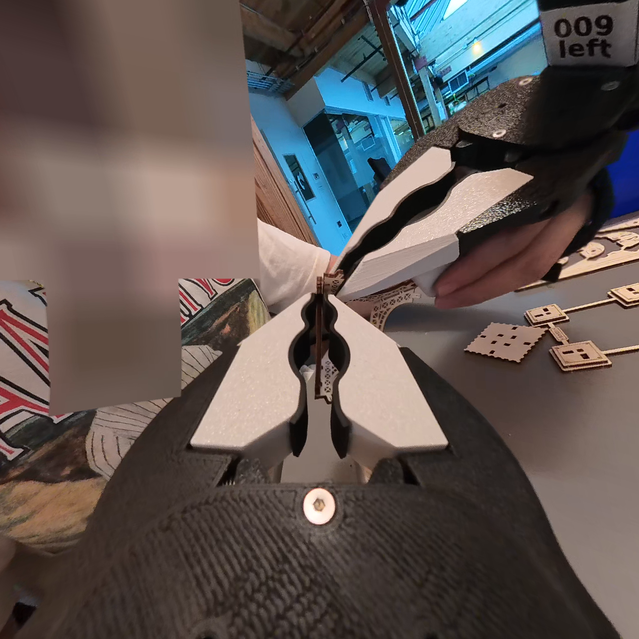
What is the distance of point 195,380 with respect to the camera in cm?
8.2

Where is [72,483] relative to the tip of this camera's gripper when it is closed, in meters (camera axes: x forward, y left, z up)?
(0.045, 0.182, -0.135)

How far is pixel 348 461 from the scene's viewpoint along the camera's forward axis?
0.679ft

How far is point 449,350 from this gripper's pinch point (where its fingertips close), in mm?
172

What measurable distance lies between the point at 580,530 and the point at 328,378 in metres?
0.13

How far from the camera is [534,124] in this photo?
12.6 centimetres

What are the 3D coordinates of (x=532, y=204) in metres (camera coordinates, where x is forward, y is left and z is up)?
(0.111, -0.088, 0.048)

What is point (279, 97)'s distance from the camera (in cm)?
458.8

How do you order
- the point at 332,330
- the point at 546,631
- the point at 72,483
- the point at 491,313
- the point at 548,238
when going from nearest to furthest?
the point at 546,631
the point at 332,330
the point at 548,238
the point at 72,483
the point at 491,313

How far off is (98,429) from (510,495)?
0.27 metres

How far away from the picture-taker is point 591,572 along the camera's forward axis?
107 mm

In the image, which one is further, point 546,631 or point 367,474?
point 367,474

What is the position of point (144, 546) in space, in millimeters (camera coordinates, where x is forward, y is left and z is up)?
(44, 29, -38)

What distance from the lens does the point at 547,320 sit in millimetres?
228

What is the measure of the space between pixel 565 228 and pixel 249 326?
0.32m

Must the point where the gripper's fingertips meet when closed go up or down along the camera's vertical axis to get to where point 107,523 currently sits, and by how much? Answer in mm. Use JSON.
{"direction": "down", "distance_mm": 53}

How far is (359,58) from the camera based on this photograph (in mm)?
4989

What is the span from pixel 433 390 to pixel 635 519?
0.409 ft

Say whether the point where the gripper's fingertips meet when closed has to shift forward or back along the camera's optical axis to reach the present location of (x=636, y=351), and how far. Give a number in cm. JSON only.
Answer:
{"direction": "forward", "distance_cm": 2.1}

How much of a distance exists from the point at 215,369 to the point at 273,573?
0.06m

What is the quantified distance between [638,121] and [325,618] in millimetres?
203

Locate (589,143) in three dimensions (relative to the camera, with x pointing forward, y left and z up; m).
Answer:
(0.113, -0.114, 0.074)

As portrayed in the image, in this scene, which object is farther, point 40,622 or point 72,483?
point 72,483

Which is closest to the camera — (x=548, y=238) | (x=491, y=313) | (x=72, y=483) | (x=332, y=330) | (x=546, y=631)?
(x=546, y=631)

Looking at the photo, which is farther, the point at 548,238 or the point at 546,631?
the point at 548,238

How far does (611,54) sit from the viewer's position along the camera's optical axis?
0.12m

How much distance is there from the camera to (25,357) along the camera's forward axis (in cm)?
19.8
